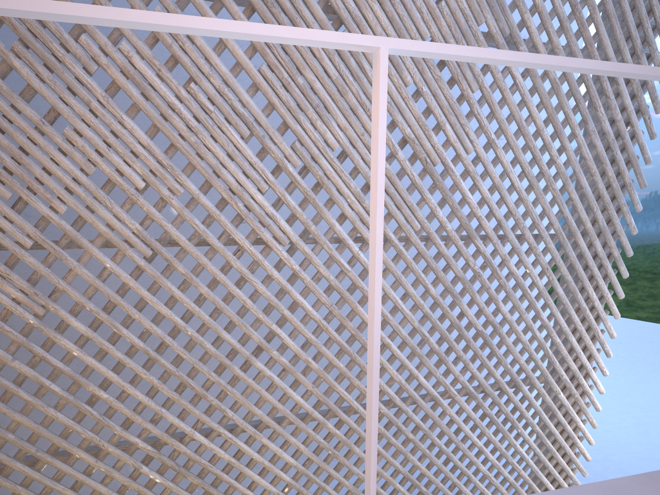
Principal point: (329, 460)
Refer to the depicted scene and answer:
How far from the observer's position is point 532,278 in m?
2.69

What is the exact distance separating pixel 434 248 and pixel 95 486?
8.87 ft

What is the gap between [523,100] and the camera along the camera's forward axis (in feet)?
7.65

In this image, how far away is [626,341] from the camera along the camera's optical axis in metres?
8.86

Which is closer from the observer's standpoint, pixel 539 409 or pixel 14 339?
pixel 14 339

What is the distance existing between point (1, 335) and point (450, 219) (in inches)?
97.3

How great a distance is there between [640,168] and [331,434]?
6.91 feet

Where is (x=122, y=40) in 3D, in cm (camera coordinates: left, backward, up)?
(104, -265, 210)

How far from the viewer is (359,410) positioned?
2512 mm

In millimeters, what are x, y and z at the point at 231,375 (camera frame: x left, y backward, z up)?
(642, -3463, 557)

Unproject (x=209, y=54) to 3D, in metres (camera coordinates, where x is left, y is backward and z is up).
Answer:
(0.40, -1.76, 1.35)

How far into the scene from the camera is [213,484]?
239 centimetres

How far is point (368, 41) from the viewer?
1.52ft

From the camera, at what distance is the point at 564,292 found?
9.24 ft

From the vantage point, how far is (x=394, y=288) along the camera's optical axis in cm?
243

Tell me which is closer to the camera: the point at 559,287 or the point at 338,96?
the point at 338,96

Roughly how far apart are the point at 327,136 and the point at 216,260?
4.40 ft

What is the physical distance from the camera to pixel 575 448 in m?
3.40

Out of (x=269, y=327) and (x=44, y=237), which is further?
(x=269, y=327)

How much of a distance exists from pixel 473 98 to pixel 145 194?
1.77 m

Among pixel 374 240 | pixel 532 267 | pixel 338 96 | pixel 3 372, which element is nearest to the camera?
pixel 374 240

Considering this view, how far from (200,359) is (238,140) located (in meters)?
0.81

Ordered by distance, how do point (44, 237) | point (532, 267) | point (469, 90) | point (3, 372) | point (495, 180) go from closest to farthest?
1. point (44, 237)
2. point (469, 90)
3. point (495, 180)
4. point (532, 267)
5. point (3, 372)
